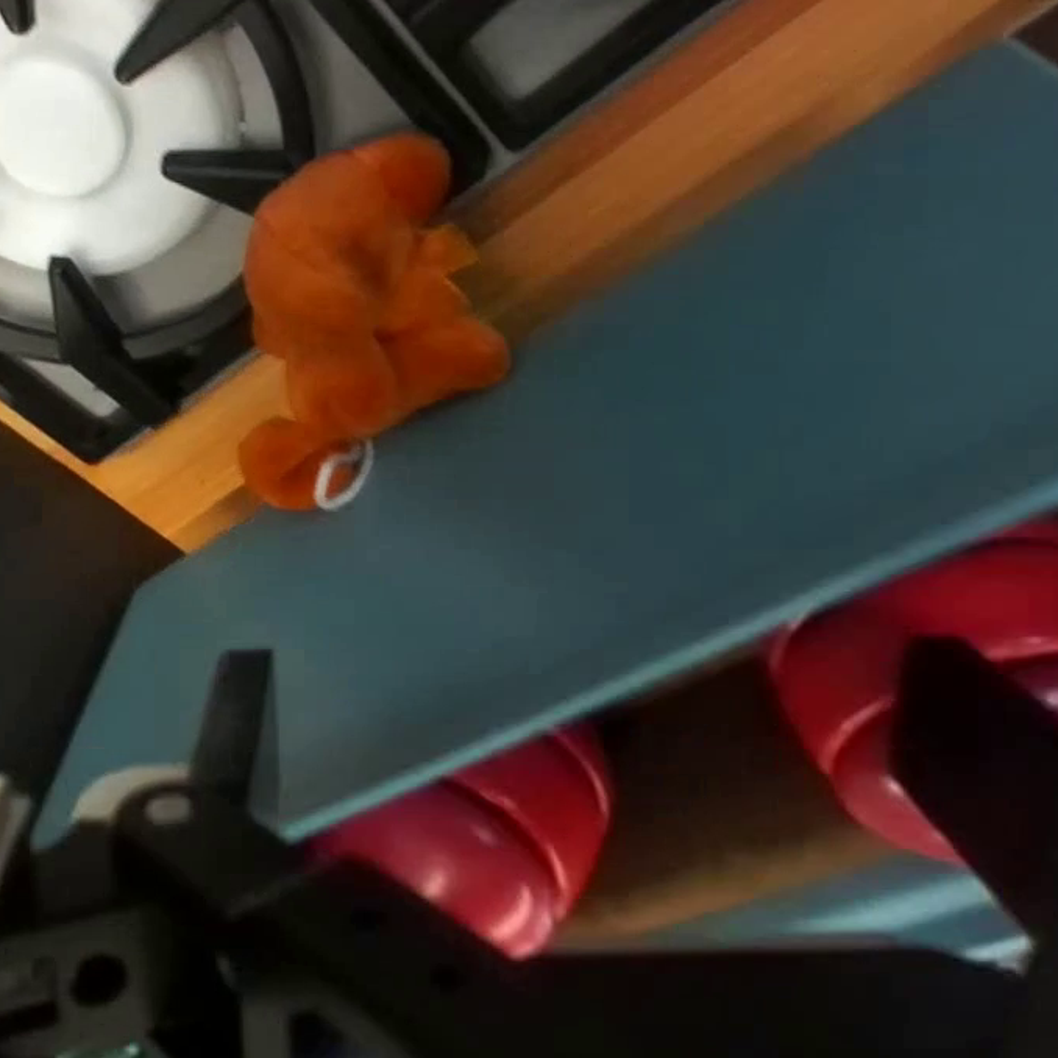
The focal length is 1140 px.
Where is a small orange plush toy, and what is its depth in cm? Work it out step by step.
Location: (379, 337)
Opposite edges: (299, 170), (381, 431)
Size in the image = sqrt((381 - 299)^2 + (431 - 170)^2) = 274 px
Physical size: about 5.3 cm
Distance = focal length * physical size / size in the image = 1140 * 5.3 / 274 = 22.1 cm
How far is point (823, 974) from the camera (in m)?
0.092
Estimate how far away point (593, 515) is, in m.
0.189
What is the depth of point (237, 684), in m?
0.142
